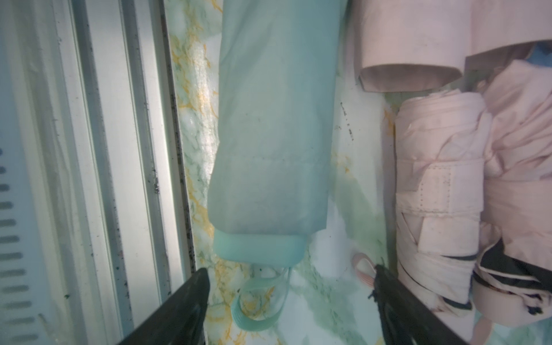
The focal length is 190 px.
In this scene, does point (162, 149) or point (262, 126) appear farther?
point (162, 149)

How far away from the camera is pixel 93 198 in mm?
129

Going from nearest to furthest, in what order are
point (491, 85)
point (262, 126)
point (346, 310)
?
point (262, 126)
point (491, 85)
point (346, 310)

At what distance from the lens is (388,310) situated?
8.6 cm

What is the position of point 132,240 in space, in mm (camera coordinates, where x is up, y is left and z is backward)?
(-46, 105, -133)

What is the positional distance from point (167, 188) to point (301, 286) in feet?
0.389

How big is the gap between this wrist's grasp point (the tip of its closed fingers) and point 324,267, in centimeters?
6.4

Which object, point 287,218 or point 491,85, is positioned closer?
point 287,218

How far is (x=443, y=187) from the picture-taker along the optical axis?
11.1 cm

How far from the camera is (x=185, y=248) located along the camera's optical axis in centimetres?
13.8

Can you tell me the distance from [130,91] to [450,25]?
19.4cm

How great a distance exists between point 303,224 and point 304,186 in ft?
0.062

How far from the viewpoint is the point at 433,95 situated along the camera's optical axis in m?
0.110

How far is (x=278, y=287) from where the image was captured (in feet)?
0.475

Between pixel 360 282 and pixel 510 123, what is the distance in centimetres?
13.8

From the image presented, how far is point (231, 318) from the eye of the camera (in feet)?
0.470

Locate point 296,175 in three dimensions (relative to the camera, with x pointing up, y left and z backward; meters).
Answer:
(-0.003, -0.006, -0.096)

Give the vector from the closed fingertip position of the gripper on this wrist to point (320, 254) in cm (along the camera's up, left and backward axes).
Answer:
(-1.0, -2.7, -5.2)

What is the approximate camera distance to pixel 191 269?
141 mm

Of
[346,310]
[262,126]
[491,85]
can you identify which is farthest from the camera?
[346,310]

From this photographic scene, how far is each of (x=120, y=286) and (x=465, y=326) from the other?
23.9 cm

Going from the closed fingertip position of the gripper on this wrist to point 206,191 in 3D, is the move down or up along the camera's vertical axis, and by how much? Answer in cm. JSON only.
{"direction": "up", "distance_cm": 3.6}

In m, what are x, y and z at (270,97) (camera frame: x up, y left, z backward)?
(0.032, 0.006, -0.091)

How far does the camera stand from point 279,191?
0.095m

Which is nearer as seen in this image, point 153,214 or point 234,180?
point 234,180

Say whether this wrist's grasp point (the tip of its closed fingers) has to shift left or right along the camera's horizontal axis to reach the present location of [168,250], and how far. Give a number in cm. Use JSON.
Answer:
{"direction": "left", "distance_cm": 8.3}

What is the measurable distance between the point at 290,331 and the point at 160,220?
0.124 metres
